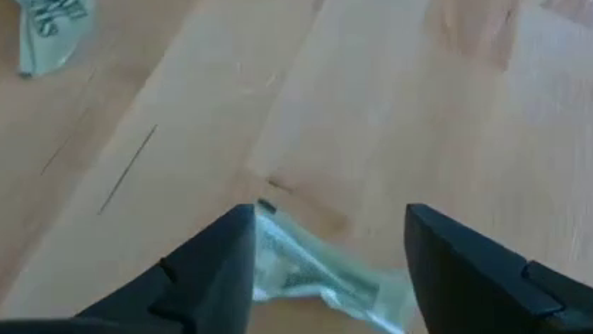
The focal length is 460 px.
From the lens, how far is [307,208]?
0.533ft

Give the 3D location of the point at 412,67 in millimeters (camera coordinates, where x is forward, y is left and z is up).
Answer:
(194, -49, 42)

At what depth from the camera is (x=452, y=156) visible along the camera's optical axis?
0.181 meters

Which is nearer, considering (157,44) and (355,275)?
(355,275)

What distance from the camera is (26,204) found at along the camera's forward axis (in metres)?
0.146

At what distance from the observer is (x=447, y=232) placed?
0.301ft

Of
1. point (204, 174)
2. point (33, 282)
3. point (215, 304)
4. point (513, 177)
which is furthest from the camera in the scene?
point (513, 177)

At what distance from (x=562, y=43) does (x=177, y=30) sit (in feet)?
0.579

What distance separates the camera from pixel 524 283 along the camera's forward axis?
71 millimetres

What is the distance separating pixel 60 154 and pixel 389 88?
125 mm

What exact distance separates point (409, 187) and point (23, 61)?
0.478 feet

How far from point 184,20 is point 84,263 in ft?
0.325

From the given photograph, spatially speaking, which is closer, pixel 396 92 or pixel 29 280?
pixel 29 280

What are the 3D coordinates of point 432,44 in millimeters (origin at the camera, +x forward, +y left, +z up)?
(200, -60, 54)

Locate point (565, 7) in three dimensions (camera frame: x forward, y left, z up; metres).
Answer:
(0.225, -0.134, 0.079)

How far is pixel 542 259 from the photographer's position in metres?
0.171

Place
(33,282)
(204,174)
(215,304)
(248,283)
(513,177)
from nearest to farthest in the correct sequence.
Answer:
(215,304), (248,283), (33,282), (204,174), (513,177)

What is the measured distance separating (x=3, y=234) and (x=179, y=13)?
3.99 inches

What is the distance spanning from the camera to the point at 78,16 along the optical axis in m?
0.166

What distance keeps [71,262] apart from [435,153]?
13.3 cm

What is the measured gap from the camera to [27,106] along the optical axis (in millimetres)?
157

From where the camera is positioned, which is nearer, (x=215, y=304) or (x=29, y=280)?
(x=215, y=304)

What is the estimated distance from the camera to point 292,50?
18.6cm
